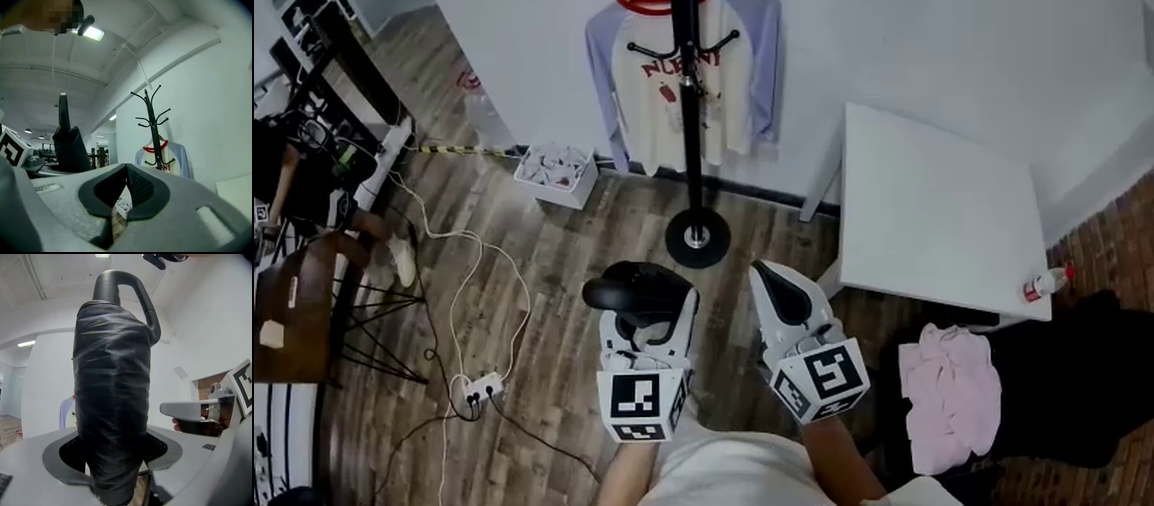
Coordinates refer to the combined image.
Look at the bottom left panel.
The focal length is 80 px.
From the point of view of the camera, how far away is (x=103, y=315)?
0.06m

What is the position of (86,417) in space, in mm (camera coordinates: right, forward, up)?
(-30, 54, -29)

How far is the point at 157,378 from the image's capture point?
3.834ft

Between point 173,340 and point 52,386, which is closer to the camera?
point 52,386

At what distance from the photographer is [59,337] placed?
37.40 inches

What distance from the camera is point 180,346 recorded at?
135.6cm

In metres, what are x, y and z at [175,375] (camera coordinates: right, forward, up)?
(0.831, 1.288, 0.076)

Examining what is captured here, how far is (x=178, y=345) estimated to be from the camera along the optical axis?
1.40 metres

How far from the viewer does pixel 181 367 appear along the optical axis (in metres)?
1.23

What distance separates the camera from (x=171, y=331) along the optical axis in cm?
152.1

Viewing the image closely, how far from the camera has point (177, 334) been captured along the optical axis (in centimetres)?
142.3

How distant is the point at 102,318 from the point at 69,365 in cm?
111.3

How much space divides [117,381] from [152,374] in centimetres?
117.8

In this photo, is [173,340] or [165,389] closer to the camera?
[165,389]

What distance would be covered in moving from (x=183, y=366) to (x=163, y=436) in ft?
5.15

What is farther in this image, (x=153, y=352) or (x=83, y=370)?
(x=153, y=352)

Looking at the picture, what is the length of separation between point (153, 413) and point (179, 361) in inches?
40.77
